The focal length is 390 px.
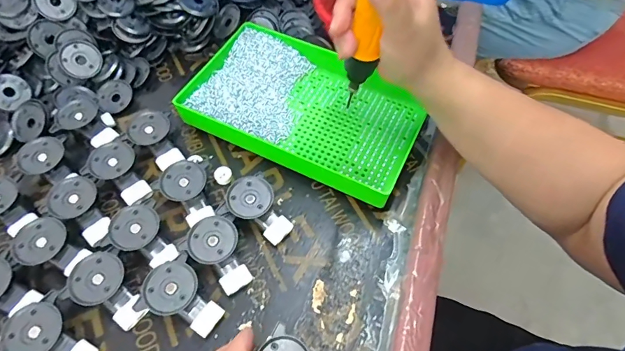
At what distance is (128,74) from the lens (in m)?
0.482

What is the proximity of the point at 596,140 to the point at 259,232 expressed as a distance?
0.317 meters

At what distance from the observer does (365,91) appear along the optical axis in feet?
1.490

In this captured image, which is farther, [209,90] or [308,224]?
[209,90]

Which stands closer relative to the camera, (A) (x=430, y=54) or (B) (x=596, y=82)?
(A) (x=430, y=54)

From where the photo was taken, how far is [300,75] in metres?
0.468

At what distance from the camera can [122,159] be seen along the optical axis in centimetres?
39.1

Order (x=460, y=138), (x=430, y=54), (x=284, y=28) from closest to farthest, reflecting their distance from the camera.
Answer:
(x=430, y=54), (x=460, y=138), (x=284, y=28)

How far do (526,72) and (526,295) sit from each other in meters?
0.537

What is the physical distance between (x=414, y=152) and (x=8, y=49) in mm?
478

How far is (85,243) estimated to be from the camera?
0.364 m

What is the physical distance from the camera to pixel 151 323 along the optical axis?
33.5 cm

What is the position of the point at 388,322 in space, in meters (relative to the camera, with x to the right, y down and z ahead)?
(0.065, 0.126, 0.337)

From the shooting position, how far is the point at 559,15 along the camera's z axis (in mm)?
795

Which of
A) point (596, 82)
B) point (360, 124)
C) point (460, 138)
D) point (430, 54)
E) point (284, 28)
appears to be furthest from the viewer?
point (596, 82)

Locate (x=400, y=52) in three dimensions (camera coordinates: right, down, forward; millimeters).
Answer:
(70, -97, 310)

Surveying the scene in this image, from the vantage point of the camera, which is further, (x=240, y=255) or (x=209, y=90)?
(x=209, y=90)

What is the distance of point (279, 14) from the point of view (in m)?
0.519

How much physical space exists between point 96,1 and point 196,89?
166 millimetres

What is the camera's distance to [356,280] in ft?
1.169

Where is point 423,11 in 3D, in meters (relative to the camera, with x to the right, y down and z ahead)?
(0.086, -0.127, 0.305)

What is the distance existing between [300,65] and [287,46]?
0.089 ft

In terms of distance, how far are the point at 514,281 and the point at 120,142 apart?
3.242ft
